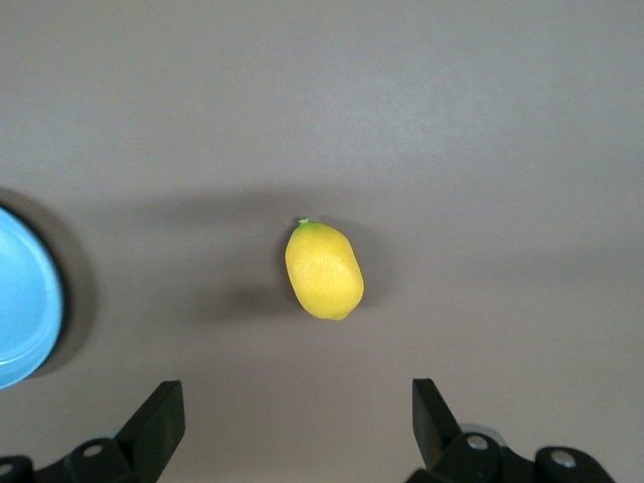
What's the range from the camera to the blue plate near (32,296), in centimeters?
Its depth is about 37.1 centimeters.
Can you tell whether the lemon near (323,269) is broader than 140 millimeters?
nope
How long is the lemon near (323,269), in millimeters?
around 96 millimeters
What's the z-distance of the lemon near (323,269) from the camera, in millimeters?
Around 317 millimeters.
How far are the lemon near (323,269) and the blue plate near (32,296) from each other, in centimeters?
My estimate is 28.7 centimeters.
